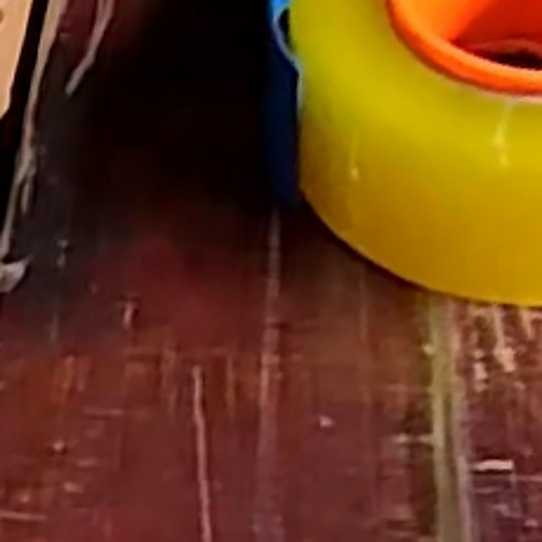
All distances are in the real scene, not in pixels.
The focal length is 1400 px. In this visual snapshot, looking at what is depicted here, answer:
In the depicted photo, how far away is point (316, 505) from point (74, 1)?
217mm

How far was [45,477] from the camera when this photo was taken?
1.161 feet

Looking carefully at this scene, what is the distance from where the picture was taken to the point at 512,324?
39.3 cm

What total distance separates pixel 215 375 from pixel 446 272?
0.071 m

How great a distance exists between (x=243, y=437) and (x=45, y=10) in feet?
0.601

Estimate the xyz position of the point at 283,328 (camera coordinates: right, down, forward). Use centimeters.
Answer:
(0.4, 1.6, 39.1)

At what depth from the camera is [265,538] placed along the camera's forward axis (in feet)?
1.128

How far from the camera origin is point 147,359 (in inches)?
15.00

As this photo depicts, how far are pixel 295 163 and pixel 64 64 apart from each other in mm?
102

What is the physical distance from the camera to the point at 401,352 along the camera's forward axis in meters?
0.385

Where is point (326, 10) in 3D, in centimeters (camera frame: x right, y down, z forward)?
(1.5, -7.2, 40.1)

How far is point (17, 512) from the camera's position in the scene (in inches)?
13.68

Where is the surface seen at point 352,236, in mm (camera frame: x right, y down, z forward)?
(23, -10, 408)

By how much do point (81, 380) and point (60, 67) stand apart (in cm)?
13.2

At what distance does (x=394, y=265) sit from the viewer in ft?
1.316

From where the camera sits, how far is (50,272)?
0.403 metres

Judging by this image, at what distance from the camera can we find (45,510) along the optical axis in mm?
349
